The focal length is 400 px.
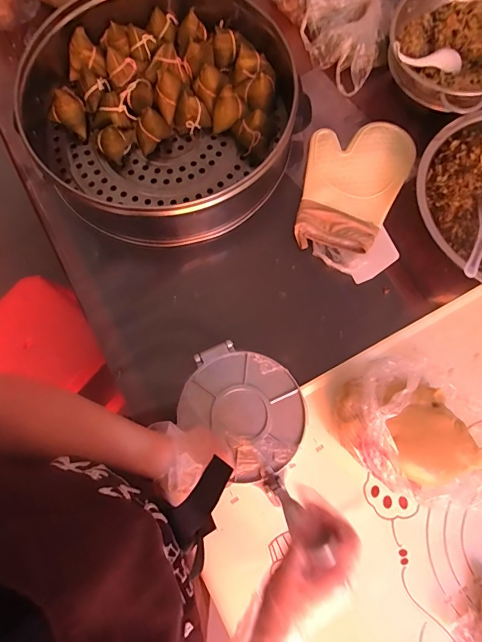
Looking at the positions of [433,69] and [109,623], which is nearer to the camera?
[109,623]

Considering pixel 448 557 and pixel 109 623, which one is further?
pixel 448 557

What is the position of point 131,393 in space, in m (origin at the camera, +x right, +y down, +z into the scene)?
(-0.175, 0.116, 0.636)

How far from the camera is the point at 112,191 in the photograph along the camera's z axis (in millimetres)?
718

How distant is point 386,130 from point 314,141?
13.3 centimetres

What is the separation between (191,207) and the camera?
598 mm

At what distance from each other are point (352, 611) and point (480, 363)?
1.396ft

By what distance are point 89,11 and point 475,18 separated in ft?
2.227

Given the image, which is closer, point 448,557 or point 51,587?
point 51,587

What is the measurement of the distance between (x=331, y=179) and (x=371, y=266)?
174 millimetres

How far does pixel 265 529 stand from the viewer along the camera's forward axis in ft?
1.878

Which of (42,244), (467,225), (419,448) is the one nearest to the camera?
(419,448)

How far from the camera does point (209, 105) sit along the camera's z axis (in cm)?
74.8

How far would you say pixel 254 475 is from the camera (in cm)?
58.4

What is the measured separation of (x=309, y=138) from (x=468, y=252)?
0.350 meters

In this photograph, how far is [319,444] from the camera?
622 mm

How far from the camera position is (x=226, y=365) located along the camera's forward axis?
0.626 m

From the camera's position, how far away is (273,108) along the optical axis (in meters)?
0.753

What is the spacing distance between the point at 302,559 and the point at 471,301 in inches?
20.27

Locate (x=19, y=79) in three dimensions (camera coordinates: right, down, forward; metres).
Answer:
(-0.373, -0.407, 0.671)

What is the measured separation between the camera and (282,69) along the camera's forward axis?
0.775 metres

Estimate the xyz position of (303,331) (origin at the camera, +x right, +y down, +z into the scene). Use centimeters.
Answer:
(10.6, 1.8, 67.8)

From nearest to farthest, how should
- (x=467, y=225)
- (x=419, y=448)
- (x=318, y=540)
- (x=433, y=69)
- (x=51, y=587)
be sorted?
1. (x=51, y=587)
2. (x=318, y=540)
3. (x=419, y=448)
4. (x=467, y=225)
5. (x=433, y=69)
